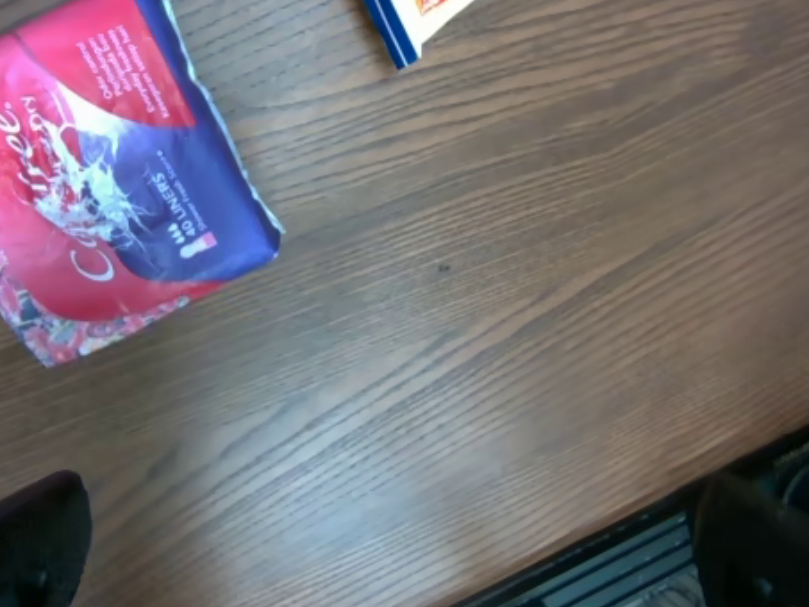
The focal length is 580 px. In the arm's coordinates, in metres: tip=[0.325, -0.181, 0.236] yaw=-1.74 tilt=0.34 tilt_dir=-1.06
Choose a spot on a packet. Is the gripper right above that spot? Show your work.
Packet: pixel (56, 145)
Where the gripper would land: (264, 257)
Gap right in the picture ≈ -0.085 m
Gap up in the picture ≈ 0.059 m
Picture right, in the arm's axes = (cos(yaw), sin(yaw)) = (cos(-1.74), sin(-1.74)) = (-0.168, -0.986)
Picture up, in the arm's axes = (-sin(yaw), cos(yaw)) = (0.986, -0.168)
Move = gap right × picture right + gap up × picture up = -0.085 × (-0.168, -0.986) + 0.059 × (0.986, -0.168) = (0.072, 0.074) m
Target = tip + move = (0.325, -0.181) + (0.072, 0.074) = (0.397, -0.107) m
Distance to move = √(0.072² + 0.074²) = 0.103 m
Lined up (within 0.02 m)? 0.103 ≥ 0.02, so no
